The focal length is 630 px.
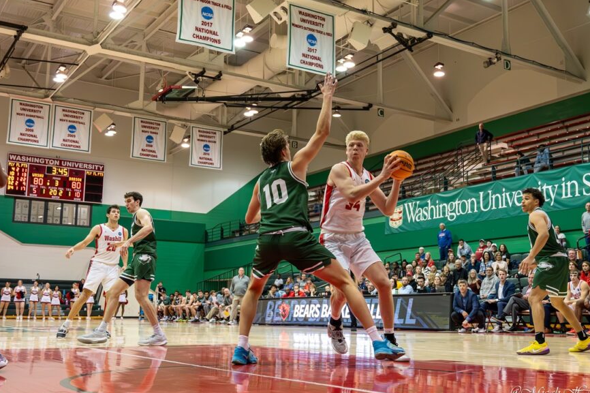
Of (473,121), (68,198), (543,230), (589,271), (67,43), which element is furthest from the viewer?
(68,198)

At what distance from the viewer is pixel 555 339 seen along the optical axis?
10299mm

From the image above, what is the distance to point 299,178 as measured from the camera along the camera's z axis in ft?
16.4

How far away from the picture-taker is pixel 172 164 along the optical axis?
3396cm

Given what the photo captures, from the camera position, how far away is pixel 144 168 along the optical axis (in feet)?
108

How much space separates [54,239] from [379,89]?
17396mm

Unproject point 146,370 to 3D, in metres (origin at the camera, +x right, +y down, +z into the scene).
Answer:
(-1.07, 1.26, 4.58)

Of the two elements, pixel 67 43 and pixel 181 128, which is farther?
pixel 181 128

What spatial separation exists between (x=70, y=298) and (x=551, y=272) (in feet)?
84.3

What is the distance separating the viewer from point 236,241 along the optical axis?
102 ft

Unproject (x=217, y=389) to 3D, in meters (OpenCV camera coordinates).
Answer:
(-0.44, 1.10, 3.61)

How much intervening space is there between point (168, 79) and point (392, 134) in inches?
441

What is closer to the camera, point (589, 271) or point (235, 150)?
point (589, 271)

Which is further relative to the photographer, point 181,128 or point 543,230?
point 181,128

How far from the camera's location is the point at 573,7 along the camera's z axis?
804 inches

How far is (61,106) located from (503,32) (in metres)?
14.5

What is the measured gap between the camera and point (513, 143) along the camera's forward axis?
73.7ft

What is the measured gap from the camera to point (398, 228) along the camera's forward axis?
20.9 meters

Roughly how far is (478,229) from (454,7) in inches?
335

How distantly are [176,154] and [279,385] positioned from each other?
102ft

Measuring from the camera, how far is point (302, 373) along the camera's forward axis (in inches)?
174

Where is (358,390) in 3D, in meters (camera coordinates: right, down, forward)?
(0.36, 1.08, 3.51)

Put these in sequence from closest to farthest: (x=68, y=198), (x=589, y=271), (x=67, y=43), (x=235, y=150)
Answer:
1. (x=589, y=271)
2. (x=67, y=43)
3. (x=68, y=198)
4. (x=235, y=150)
